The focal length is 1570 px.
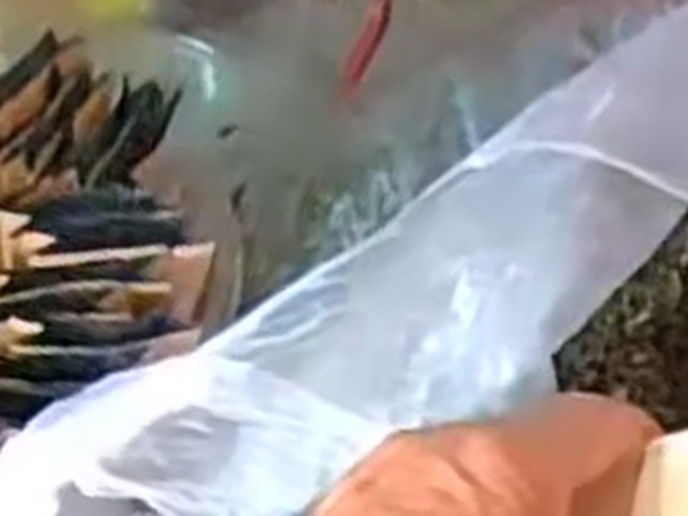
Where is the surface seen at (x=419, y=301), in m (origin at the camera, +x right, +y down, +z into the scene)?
(0.020, 0.011, 0.415)

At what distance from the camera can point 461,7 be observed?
2.084 ft

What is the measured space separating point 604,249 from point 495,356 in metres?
0.050

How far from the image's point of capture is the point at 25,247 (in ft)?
1.410

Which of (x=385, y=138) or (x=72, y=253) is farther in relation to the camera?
(x=385, y=138)

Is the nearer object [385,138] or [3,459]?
[3,459]

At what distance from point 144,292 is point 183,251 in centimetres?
1.6

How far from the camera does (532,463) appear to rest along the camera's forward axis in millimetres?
359

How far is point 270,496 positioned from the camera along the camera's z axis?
1.329ft

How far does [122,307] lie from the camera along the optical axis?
42.5 cm

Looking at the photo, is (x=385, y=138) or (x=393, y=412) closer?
(x=393, y=412)

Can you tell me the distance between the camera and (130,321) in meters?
0.426

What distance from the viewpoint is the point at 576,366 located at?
0.439m

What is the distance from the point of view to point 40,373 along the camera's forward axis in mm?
419

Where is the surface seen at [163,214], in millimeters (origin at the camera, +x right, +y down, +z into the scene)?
(-51, -12, 440)

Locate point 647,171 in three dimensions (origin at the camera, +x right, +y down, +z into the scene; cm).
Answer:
(8.4, -2.4, 43.4)

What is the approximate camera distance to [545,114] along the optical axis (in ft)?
1.396

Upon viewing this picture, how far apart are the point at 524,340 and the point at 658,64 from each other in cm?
8.5

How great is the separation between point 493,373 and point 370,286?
40 mm

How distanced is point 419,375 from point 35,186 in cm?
12.2
